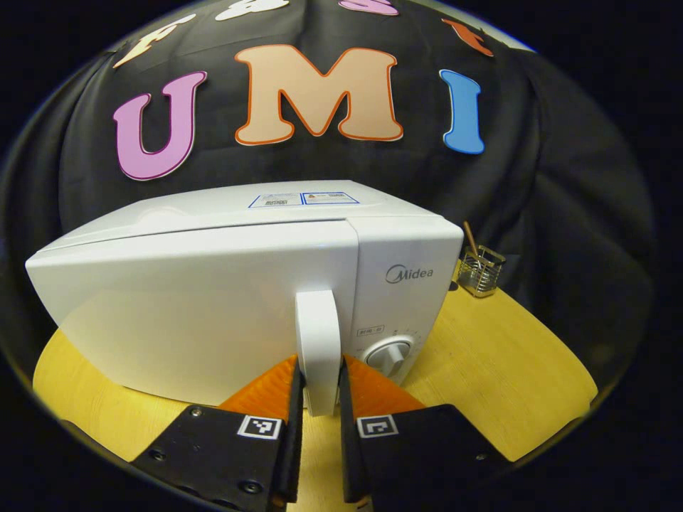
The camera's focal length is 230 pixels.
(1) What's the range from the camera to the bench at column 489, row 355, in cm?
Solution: It's roughly 29.3 cm from the lens.
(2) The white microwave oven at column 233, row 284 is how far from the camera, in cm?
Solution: It's roughly 10.9 cm from the lens.
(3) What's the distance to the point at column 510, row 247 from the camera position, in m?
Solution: That's 0.665 m.
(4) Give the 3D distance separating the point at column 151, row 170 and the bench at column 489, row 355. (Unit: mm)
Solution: Estimated: 825 mm.
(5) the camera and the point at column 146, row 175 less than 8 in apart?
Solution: nope
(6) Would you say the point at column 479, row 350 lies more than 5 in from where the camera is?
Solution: yep
